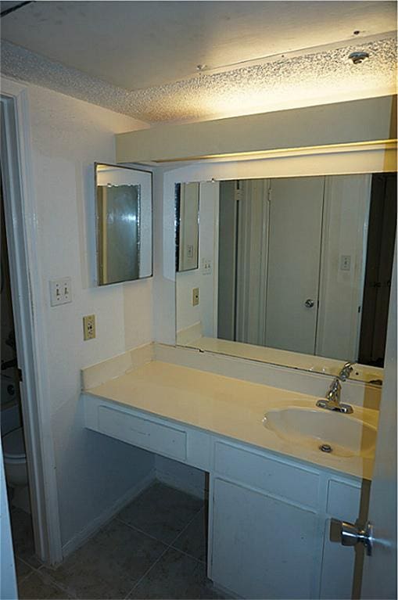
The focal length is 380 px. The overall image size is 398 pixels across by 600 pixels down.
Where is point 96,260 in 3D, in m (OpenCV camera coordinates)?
(-0.48, -0.18, 1.78)

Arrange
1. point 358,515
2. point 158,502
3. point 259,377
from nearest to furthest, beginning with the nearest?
point 358,515
point 259,377
point 158,502

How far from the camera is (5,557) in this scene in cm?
67

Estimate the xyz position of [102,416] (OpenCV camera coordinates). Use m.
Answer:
(-0.45, 0.54, 1.79)

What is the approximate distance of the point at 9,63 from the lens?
127 cm

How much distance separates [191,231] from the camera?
207cm

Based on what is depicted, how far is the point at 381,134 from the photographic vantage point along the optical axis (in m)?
1.26

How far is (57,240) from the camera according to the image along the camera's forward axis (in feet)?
5.29

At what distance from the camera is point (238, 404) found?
66.7 inches

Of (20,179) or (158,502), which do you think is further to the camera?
(158,502)

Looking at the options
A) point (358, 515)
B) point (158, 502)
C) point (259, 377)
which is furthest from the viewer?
point (158, 502)

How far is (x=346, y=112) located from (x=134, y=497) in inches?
87.1

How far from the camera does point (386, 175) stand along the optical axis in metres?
1.52

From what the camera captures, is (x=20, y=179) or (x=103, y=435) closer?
(x=20, y=179)

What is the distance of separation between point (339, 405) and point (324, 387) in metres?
0.12

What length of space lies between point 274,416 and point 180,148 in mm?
1208

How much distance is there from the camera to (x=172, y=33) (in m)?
1.03

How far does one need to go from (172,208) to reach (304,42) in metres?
1.11

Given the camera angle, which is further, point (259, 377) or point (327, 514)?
point (259, 377)

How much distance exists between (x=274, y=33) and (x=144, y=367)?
163 centimetres

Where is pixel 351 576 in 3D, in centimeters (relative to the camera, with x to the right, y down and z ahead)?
(52, 94, 130)

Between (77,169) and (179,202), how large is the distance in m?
0.57

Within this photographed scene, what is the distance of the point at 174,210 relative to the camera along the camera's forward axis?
2.06 metres
